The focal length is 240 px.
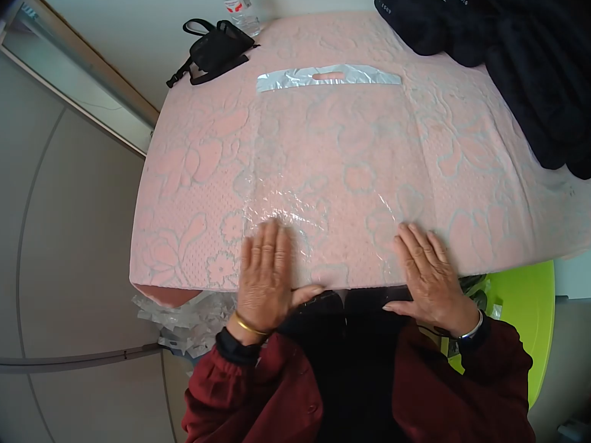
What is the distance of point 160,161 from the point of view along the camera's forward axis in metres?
0.456

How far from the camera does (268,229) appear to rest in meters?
0.355

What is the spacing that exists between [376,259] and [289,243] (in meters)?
0.133

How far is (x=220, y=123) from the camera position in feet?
1.474

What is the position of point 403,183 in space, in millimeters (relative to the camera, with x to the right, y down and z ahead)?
(175, -63, 346)

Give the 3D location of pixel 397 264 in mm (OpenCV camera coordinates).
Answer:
(149, 62, 314)

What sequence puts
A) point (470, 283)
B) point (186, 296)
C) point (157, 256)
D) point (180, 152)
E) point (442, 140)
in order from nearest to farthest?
1. point (442, 140)
2. point (157, 256)
3. point (180, 152)
4. point (186, 296)
5. point (470, 283)

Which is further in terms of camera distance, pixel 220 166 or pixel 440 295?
pixel 220 166

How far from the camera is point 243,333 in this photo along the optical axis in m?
0.295

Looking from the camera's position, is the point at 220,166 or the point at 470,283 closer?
the point at 220,166

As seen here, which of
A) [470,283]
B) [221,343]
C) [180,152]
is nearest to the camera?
[221,343]

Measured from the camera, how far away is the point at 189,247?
15.22 inches

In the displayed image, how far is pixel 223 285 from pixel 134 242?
0.244 m

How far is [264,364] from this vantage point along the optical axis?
51.0cm

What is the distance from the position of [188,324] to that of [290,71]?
104.4 cm

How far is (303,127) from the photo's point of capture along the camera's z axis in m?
0.405

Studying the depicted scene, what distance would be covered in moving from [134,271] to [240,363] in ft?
0.980

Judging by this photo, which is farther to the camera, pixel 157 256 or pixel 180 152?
pixel 180 152

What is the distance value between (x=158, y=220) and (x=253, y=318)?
280 mm

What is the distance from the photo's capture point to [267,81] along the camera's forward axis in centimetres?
44.0

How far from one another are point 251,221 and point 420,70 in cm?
50.5

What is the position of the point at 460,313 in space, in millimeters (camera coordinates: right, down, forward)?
(232, 125, 247)

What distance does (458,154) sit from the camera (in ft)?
1.114
